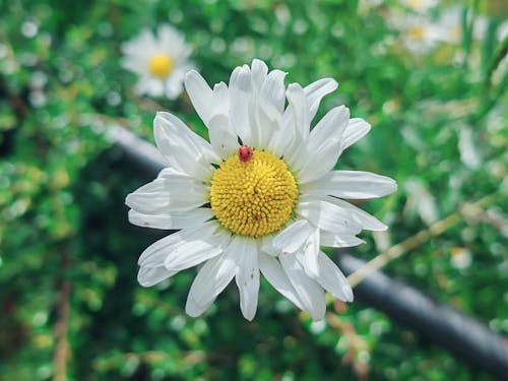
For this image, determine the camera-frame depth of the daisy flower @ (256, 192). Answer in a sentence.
From the lens, the daisy flower @ (256, 192) is about 18.2 cm away.
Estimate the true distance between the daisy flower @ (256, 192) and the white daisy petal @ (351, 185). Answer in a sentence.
The estimated distance from the white daisy petal @ (351, 185) to the daisy flower @ (256, 192) is 2.2 cm.
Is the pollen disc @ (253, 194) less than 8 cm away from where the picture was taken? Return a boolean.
False
